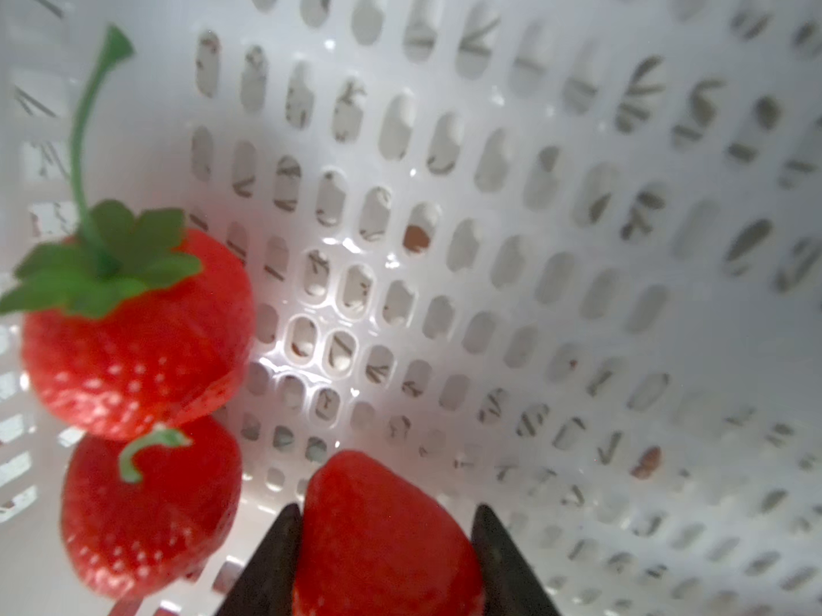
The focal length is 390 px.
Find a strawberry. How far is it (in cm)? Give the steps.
Location: (361, 530)
Edges: (299, 554), (474, 554)
Span in the image = 474 - 299 = 175 px
Real span ≈ 3.5 cm
Depth = focal length * real span / span in the image = 390 * 3.5 / 175 = 7.8 cm
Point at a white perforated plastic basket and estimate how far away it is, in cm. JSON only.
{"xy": [583, 208], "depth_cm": 7.3}
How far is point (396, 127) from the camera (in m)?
0.073
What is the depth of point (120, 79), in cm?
7.8
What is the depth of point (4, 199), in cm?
8.5
